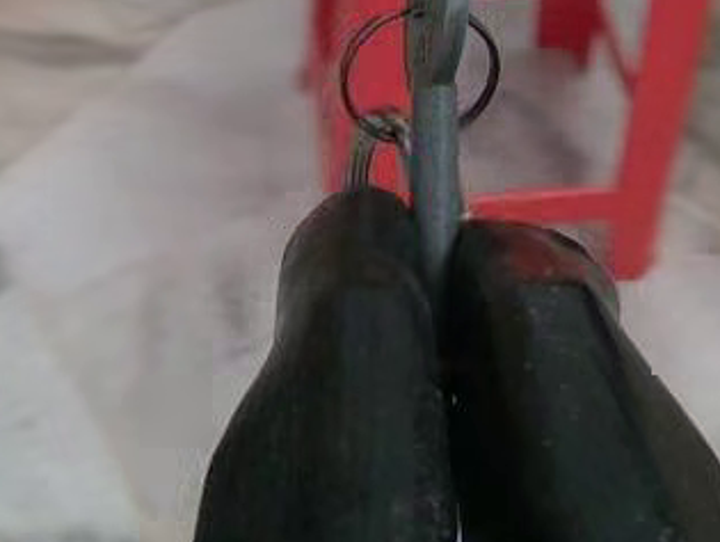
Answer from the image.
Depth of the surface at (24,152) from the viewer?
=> I'd say 100.3 cm.
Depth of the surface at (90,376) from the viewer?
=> I'd say 86.6 cm.
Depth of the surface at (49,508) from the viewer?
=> I'd say 79.8 cm.
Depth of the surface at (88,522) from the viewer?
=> I'd say 79.1 cm.
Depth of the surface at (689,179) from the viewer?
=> I'd say 100.3 cm.
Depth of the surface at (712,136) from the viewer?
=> I'd say 103.3 cm.
